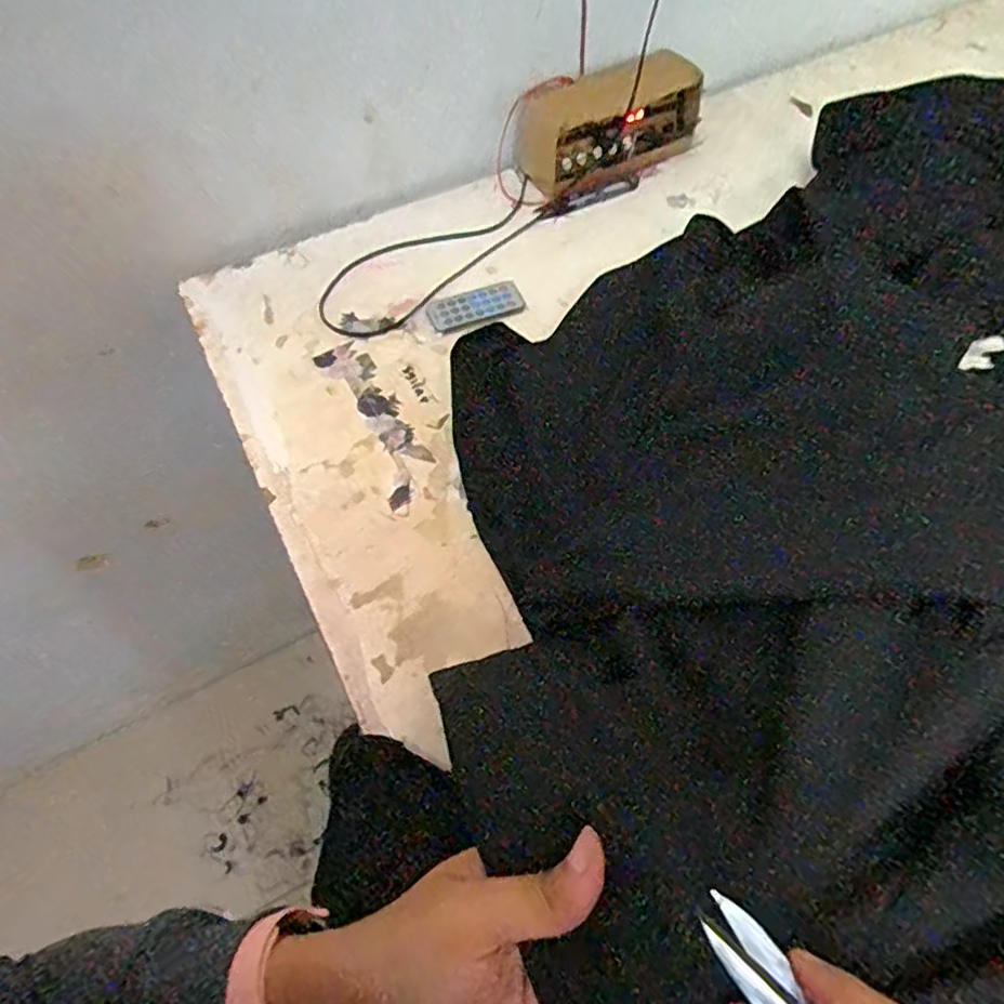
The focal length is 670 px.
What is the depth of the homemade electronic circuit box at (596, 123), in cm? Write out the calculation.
Opposite edges: (512, 156), (702, 90)
Real span parallel to the image plane: about 20.8 cm
Span in pixels = sqrt((702 - 512)^2 + (156 - 90)^2) = 201 px
Distance from the camera = focal length * real span / span in pixels = 670 * 20.8 / 201 = 69.3 cm
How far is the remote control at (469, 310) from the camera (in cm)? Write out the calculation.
Opposite edges: (428, 320), (521, 294)
Real span parallel to the image plane: about 8.7 cm
Span in pixels = sqrt((521 - 428)^2 + (320 - 294)^2) = 97 px
Distance from the camera = focal length * real span / span in pixels = 670 * 8.7 / 97 = 60.1 cm
